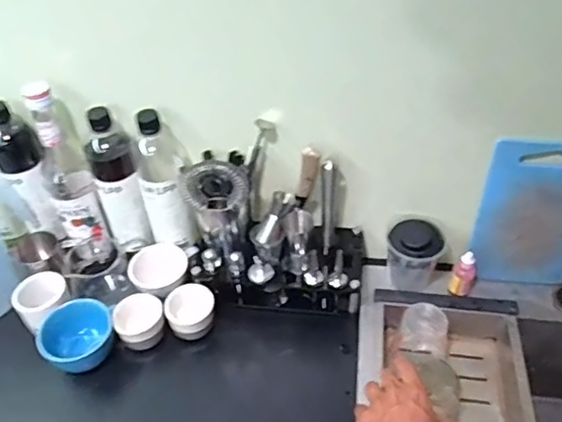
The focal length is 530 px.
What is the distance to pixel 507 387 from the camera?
72.6 centimetres

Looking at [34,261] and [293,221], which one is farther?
[34,261]

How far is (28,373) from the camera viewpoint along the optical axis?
738 mm

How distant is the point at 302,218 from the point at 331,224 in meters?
0.078

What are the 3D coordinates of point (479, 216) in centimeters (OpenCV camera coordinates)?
(27.7, 0.8, 74.5)

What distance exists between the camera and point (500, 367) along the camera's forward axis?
75.2 centimetres

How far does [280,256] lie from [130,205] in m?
0.226

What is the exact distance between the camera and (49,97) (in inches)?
26.39

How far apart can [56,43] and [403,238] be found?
22.74 inches

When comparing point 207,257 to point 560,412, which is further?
point 560,412

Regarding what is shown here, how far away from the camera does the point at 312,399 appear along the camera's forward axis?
27.32 inches

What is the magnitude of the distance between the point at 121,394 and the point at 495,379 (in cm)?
51.3

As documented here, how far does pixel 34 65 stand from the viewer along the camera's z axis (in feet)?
2.584

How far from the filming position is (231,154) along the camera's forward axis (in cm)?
73.3

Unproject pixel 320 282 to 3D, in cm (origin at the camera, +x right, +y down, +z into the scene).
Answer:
(5.5, 9.9, 74.0)

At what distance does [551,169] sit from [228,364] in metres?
0.501

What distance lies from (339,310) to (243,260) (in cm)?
16.7

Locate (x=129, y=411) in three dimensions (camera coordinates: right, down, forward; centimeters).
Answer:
(-20.0, 26.6, 70.6)

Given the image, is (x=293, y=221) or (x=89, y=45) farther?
(x=89, y=45)

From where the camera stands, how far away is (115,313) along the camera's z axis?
0.739 meters

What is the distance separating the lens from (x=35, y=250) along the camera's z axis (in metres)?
0.792
